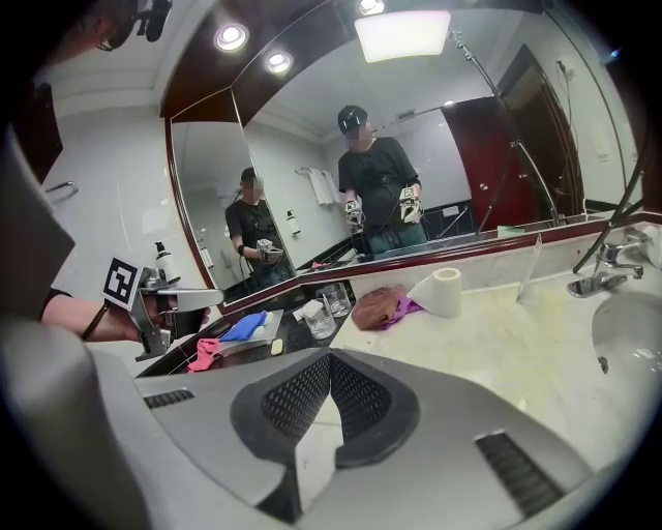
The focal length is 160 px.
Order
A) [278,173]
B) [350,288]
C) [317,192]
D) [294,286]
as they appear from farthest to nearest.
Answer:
[317,192] > [278,173] > [294,286] > [350,288]

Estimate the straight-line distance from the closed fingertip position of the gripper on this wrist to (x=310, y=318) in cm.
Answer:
31.6

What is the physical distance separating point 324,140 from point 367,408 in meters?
2.26

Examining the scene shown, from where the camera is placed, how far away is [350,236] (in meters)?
1.88

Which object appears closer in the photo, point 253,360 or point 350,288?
point 253,360

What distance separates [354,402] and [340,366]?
0.02 meters

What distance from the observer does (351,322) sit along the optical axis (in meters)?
0.45

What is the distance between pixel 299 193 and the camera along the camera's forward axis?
119.5 cm

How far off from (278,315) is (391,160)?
3.050 feet

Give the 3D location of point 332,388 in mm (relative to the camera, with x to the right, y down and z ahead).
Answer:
(0, 84, 93)

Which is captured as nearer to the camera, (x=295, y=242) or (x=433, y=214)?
(x=295, y=242)

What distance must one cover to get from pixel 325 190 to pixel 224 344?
1.46m

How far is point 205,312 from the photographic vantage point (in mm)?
226

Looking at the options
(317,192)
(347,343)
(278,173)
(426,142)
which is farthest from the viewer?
(426,142)

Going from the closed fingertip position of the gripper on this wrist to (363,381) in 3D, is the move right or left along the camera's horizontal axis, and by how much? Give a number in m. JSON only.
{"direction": "right", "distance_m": 0.023}

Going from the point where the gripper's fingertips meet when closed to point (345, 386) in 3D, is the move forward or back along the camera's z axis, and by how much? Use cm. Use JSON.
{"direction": "back", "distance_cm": 2.7}

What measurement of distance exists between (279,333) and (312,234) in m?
0.91

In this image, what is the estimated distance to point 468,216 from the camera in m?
1.81

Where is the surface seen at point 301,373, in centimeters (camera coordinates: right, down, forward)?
(-1.6, 5.5, 7.2)

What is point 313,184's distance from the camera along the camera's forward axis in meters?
1.35

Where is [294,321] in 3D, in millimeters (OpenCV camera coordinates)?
(-144, 202, 565)

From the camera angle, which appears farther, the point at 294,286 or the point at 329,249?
the point at 329,249

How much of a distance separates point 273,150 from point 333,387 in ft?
4.70

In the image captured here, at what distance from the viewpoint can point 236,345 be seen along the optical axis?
1.437ft

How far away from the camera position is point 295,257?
105.7 cm

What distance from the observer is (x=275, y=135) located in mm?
1035

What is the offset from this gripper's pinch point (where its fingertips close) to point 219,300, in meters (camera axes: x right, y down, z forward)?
(-0.173, -0.001, 0.109)
